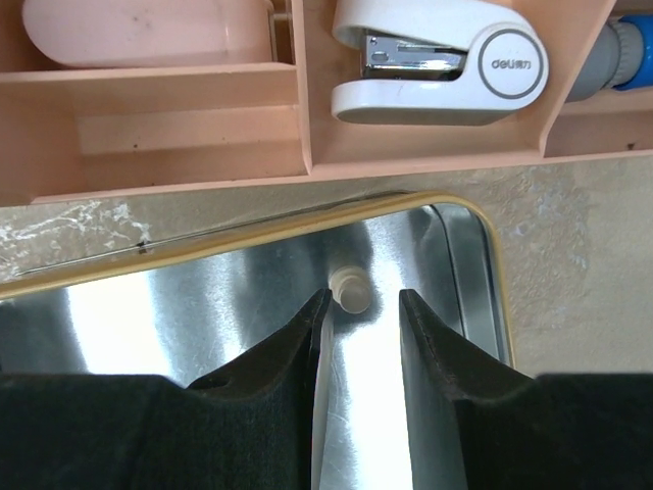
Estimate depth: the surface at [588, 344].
about 20.1 cm
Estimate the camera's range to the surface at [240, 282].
about 18.3 cm
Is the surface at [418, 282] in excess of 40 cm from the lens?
no
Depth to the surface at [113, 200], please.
about 17.9 cm
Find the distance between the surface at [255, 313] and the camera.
about 18.6 cm
